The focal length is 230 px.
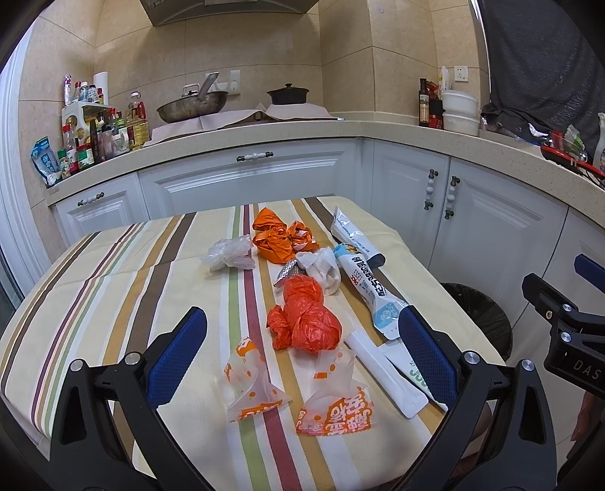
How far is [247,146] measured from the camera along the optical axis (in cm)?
66.3

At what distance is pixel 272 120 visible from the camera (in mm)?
695

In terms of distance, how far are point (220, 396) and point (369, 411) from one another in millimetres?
114

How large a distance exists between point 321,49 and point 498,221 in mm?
1286

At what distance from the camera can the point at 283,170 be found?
74.6 centimetres

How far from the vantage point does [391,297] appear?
0.695ft

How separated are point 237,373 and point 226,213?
379 mm

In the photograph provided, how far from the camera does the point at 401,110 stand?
857mm

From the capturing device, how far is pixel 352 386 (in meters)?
0.13

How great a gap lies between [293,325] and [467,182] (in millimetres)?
532

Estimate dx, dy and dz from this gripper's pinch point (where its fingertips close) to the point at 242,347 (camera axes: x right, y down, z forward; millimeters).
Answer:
(-42, 37, 18)

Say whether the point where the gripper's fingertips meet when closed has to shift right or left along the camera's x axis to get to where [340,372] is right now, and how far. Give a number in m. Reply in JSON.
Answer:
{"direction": "right", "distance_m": 0.022}

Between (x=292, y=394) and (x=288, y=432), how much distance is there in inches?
1.31

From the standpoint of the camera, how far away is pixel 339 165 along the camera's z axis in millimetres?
815

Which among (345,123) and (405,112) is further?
(405,112)

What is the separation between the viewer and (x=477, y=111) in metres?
0.66

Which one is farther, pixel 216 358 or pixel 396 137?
pixel 396 137

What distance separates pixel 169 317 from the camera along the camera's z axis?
22.2cm

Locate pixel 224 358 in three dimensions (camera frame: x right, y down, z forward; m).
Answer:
(-0.071, 0.101, 0.182)

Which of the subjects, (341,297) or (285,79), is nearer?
(341,297)

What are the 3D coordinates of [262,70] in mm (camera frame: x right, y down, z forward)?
(-221, -927, 982)

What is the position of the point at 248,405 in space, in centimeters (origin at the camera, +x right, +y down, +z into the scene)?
(-3.4, 10.0, 11.7)

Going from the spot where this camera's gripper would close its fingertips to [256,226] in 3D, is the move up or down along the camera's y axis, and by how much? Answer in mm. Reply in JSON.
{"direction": "up", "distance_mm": 62}

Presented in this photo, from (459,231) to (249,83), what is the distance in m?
1.17

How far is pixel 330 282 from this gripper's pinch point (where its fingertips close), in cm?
11.8

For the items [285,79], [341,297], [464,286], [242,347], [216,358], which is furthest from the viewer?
[285,79]

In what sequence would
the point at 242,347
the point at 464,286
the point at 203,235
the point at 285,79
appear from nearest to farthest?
the point at 242,347 < the point at 203,235 < the point at 464,286 < the point at 285,79
